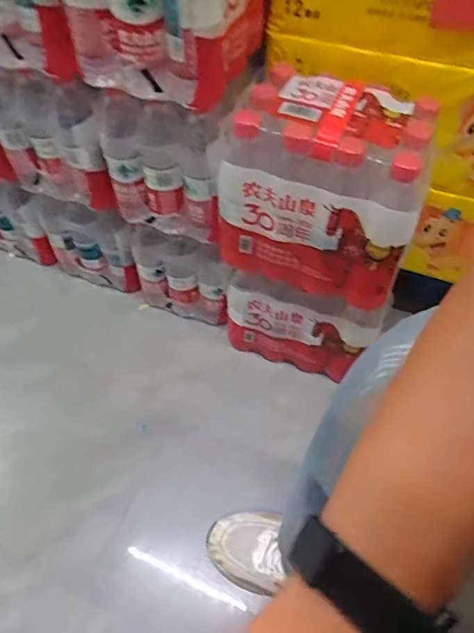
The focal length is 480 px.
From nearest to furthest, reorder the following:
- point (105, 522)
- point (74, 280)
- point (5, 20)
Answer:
point (5, 20) → point (105, 522) → point (74, 280)

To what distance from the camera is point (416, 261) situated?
0.827m

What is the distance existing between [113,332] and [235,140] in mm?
465

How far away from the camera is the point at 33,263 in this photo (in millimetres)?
1058

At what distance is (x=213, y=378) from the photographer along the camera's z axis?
0.878 metres

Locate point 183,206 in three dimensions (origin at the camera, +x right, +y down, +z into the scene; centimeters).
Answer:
(-8.0, -16.4, 71.3)

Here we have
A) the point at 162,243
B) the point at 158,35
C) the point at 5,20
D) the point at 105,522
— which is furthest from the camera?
the point at 162,243

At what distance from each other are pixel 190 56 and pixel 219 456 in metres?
0.585

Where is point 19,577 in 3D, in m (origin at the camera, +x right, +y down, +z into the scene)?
(-0.315, 0.379, 0.692)

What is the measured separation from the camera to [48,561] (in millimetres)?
710

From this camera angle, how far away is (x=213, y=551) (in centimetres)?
66.4

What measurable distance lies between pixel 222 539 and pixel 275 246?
412mm

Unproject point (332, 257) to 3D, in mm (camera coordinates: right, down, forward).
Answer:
(125, -77, 622)

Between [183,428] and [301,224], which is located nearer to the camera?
[301,224]

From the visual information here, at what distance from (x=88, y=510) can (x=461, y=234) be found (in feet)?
2.410

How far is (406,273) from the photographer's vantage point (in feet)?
2.813

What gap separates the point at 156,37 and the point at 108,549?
2.312 feet

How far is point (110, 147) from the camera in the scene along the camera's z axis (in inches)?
26.85

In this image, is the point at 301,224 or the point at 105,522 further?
the point at 105,522

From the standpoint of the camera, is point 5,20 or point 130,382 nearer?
point 5,20

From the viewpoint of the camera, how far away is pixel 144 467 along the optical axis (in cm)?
79.1

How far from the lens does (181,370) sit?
878 mm

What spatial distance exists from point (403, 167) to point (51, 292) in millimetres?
795
